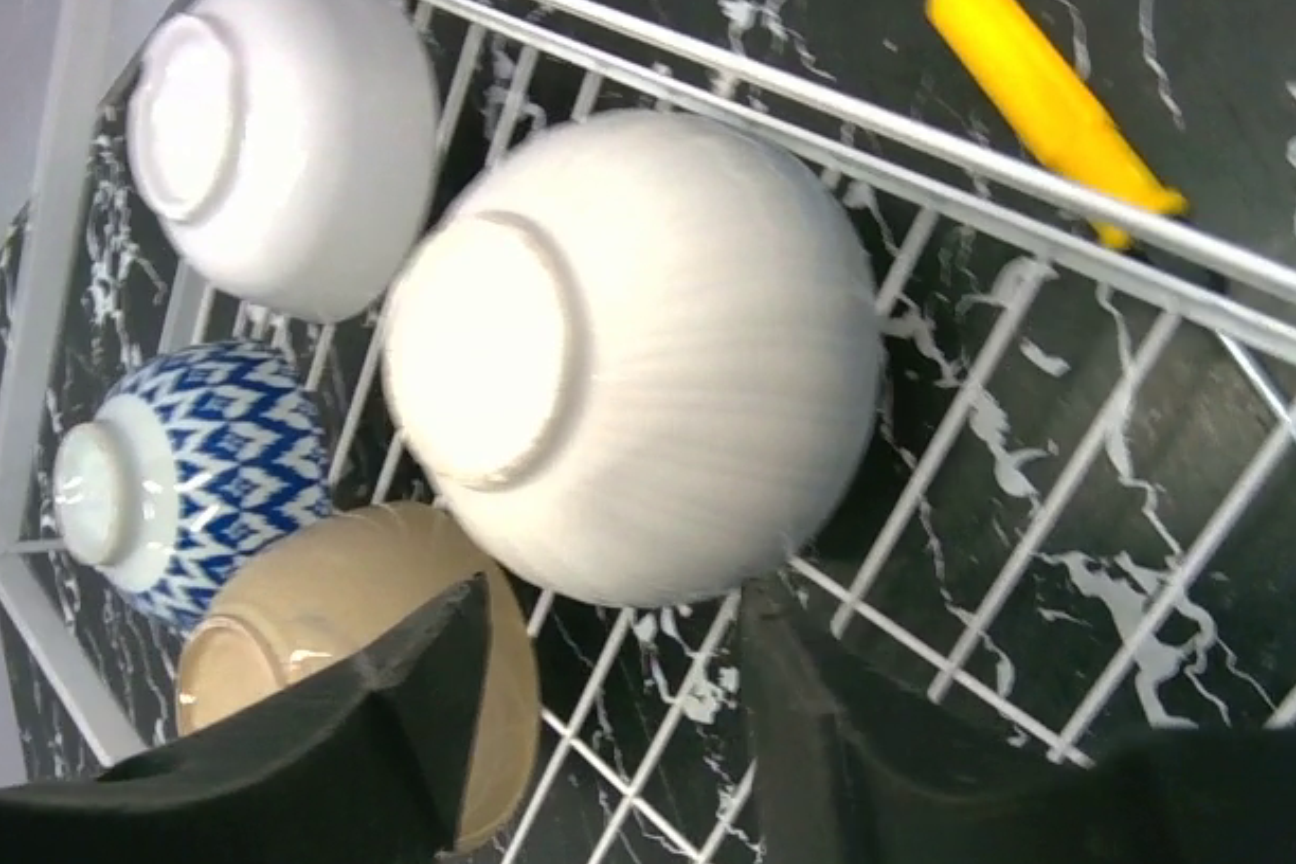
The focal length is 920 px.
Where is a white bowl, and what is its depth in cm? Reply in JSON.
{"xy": [634, 325], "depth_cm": 17.4}
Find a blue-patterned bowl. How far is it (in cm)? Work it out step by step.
Location: (191, 469)
Edges: (84, 563), (299, 384)
Apparent size = √((299 − 84)² + (563 − 384)²) = 280 px
Actual size ≈ 9.4 cm
Distance = focal length × actual size / apparent size = 920 × 9.4 / 280 = 30.9 cm
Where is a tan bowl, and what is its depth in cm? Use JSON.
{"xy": [367, 564], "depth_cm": 25.9}
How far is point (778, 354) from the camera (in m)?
0.178
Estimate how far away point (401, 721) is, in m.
0.096
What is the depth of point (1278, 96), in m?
0.193
